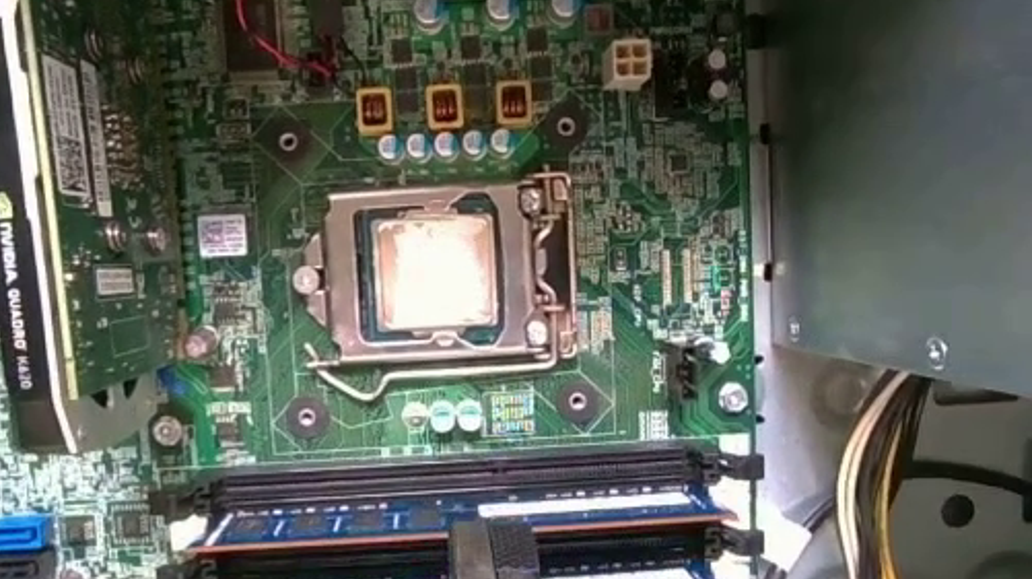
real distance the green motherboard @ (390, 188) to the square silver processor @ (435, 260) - 2.3 cm.
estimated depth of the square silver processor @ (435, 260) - 21.8 cm.
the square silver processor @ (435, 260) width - 3.3 cm.
